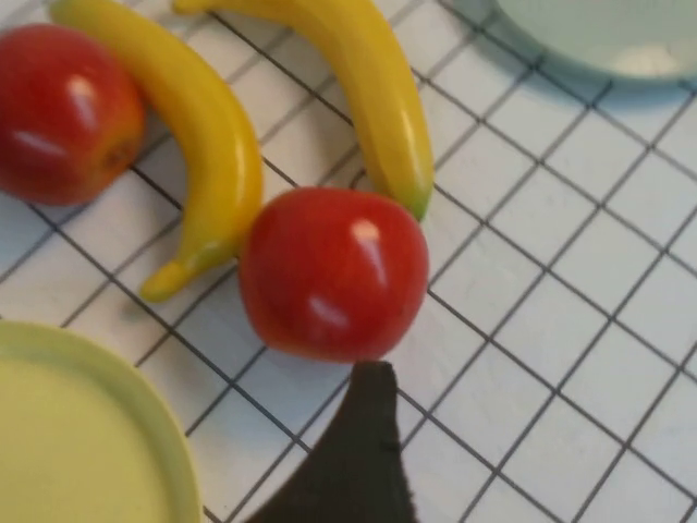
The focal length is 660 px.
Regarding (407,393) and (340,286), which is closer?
(340,286)

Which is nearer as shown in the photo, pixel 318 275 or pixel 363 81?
pixel 318 275

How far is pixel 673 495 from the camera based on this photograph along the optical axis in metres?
0.295

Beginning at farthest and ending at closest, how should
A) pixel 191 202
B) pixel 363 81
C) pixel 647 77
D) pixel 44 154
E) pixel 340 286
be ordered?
pixel 647 77 → pixel 363 81 → pixel 191 202 → pixel 44 154 → pixel 340 286

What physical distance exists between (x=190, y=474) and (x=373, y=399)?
0.667 feet

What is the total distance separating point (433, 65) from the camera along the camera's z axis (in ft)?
1.220

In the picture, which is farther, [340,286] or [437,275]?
[437,275]

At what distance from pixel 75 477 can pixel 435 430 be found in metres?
0.158

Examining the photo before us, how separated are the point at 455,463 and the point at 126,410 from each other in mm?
147

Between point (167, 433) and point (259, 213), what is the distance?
101 mm

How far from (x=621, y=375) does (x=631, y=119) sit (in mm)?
139

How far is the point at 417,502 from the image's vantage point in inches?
11.49

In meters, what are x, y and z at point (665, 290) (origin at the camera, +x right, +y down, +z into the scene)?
(0.156, 0.010, 0.322)

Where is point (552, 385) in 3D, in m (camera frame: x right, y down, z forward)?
(0.097, 0.053, 0.308)

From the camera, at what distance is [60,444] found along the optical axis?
289 millimetres

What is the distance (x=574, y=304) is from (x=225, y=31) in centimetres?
23.6

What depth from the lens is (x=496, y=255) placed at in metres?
0.328

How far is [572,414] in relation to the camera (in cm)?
30.4

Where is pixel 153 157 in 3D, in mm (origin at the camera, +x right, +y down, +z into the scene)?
(-98, -58, 337)

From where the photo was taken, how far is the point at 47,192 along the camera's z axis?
0.937 ft

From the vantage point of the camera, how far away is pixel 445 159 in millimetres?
350

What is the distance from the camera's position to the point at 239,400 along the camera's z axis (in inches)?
11.84

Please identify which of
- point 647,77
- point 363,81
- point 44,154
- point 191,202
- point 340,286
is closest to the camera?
point 340,286
